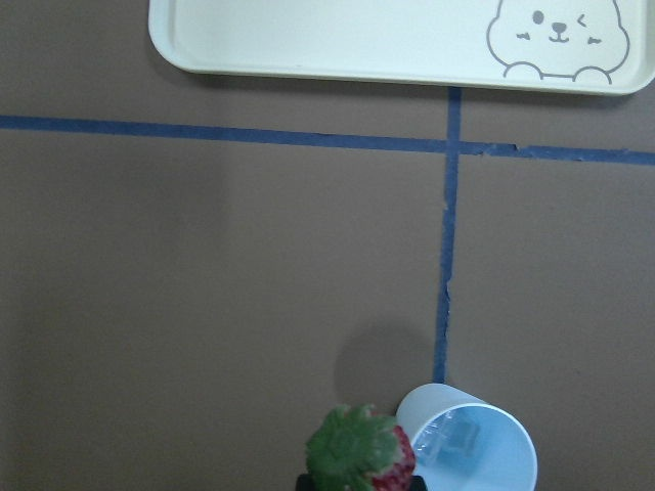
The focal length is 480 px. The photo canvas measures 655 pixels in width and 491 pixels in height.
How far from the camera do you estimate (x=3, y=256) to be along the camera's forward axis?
0.339 meters

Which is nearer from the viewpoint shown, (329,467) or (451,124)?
(329,467)

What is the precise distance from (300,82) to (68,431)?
0.303 m

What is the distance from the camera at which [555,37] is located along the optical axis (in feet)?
1.187

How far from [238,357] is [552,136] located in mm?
288

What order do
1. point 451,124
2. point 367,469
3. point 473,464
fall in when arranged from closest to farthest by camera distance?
point 367,469 < point 473,464 < point 451,124

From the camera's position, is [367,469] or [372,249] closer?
[367,469]

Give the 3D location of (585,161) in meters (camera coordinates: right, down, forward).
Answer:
(0.197, -0.067, 0.363)

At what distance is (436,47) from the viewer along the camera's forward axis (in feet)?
1.170

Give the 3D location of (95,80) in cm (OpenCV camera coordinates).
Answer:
(-16.8, -12.2, 34.4)

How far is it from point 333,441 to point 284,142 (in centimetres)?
24.8

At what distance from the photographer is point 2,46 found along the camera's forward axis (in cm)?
34.1

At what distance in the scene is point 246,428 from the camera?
13.63 inches

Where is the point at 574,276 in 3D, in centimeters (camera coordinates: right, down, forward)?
(18.7, 2.2, 36.1)

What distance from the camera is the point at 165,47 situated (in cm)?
34.1

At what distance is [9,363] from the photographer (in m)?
0.338

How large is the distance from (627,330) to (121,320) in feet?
1.243

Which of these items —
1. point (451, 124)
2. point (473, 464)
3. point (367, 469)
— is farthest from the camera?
point (451, 124)

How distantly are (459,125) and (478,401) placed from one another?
199 mm

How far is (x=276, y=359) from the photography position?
348 millimetres

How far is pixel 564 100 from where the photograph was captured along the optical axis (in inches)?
14.28

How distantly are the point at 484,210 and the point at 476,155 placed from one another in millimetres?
41

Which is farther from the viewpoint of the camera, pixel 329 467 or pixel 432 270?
pixel 432 270
